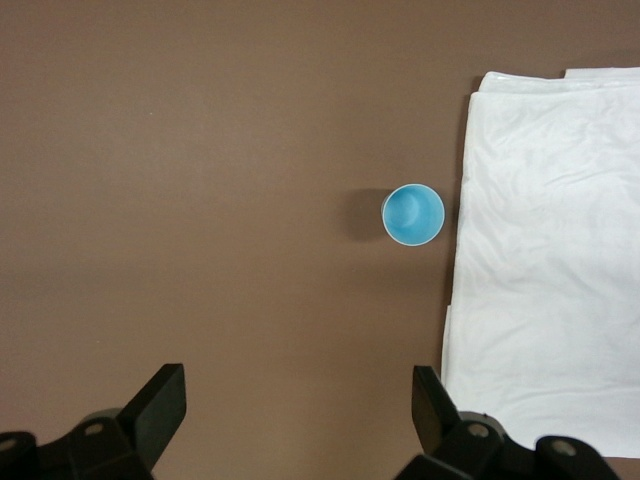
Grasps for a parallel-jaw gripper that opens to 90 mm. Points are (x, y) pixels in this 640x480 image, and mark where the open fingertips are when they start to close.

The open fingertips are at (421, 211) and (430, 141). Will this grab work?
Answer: No

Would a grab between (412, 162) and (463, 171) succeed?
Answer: No

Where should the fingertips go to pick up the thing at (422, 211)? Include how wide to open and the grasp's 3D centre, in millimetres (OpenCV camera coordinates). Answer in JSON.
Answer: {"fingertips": [[410, 247], [418, 180]], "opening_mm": 88, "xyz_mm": [120, -39, 508]}

